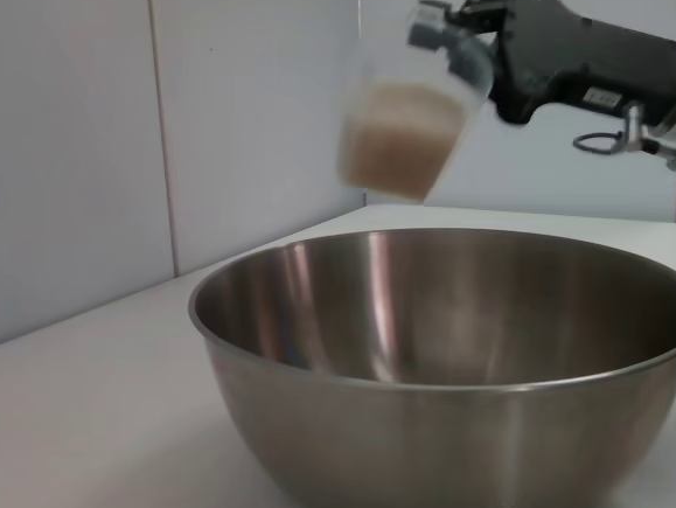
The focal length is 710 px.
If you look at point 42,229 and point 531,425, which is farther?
point 42,229

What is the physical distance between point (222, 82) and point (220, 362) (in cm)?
49.9

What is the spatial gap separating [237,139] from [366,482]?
0.547 m

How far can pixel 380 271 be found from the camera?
43.1 cm

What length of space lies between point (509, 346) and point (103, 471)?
0.226 meters

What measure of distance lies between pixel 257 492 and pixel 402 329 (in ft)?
0.461

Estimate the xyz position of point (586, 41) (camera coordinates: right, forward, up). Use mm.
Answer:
(128, 372, 110)

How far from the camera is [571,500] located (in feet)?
0.840

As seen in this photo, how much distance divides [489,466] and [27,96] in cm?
44.6

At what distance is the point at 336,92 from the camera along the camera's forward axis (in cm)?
91.6

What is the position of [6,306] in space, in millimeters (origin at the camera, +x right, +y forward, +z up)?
(-247, 531, -39)

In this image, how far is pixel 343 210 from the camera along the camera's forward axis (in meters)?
0.959

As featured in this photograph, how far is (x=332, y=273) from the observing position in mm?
421

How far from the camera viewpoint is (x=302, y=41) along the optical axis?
32.97 inches

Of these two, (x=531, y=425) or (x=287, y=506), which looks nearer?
(x=531, y=425)

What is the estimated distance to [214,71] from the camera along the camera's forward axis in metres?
0.704

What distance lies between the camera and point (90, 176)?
584 millimetres

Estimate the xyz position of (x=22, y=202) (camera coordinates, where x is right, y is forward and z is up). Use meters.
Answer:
(-0.237, 0.534, 0.039)

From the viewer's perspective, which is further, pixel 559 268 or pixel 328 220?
pixel 328 220

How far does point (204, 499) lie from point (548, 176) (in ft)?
2.182

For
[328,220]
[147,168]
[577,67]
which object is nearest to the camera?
[577,67]

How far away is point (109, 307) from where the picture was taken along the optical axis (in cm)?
60.0

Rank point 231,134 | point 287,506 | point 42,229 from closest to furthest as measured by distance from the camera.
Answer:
point 287,506
point 42,229
point 231,134
